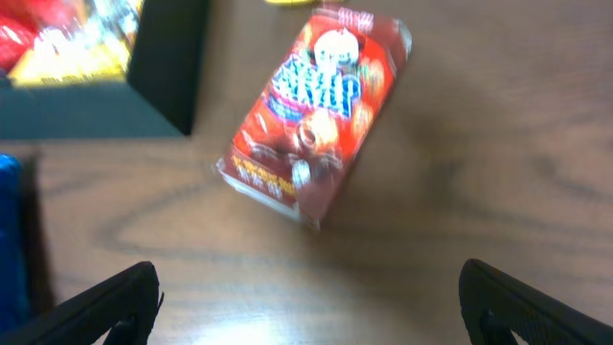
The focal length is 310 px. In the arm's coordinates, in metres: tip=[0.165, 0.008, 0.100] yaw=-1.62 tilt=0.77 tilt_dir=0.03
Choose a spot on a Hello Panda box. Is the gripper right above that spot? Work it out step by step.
Hello Panda box: pixel (285, 162)
Going straight down, the gripper lands at: (317, 282)
Error right in the picture ≈ -0.016 m
Error up in the picture ≈ 0.066 m
Picture right, in the arm's axes = (cos(yaw), sin(yaw)) = (cos(-1.62), sin(-1.62)) = (-0.049, -0.999)
Picture up, in the arm's axes = (-sin(yaw), cos(yaw)) = (0.999, -0.049)
Move = error right × picture right + error up × picture up = -0.016 × (-0.049, -0.999) + 0.066 × (0.999, -0.049) = (0.067, 0.013) m
Target = tip + move = (0.165, 0.008) + (0.067, 0.013) = (0.232, 0.021) m
Distance to move = √(0.067² + 0.013²) = 0.068 m
Lined up (within 0.02 m)? 0.068 ≥ 0.02, so no
